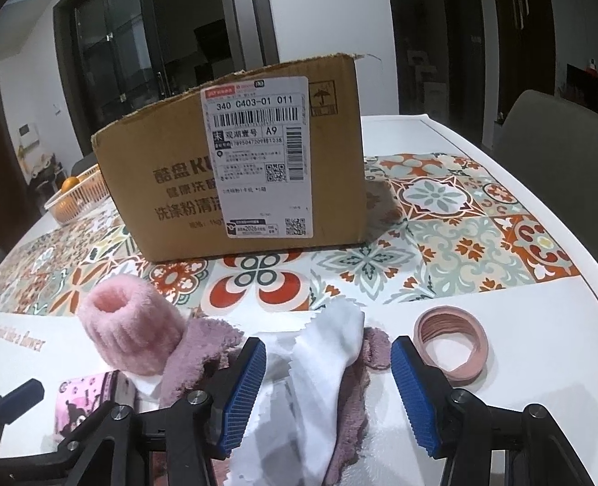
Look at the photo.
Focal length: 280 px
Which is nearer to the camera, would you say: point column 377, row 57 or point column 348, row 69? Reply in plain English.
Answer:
Point column 348, row 69 is the nearer one.
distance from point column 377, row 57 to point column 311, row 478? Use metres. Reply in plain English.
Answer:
About 1.525 meters apart.
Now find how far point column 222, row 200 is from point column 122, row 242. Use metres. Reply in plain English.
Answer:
Around 0.228 meters.
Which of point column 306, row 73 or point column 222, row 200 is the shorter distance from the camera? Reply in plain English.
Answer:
Going with point column 306, row 73.
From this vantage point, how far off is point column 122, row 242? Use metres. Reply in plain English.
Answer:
0.338 meters, roughly.
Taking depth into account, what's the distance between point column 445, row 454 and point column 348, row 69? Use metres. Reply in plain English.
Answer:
Roughly 0.192 meters in a straight line.
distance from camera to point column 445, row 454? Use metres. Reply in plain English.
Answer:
It's roughly 0.052 meters from the lens.
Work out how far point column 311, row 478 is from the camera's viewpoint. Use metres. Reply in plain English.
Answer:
Estimated at 0.091 meters.
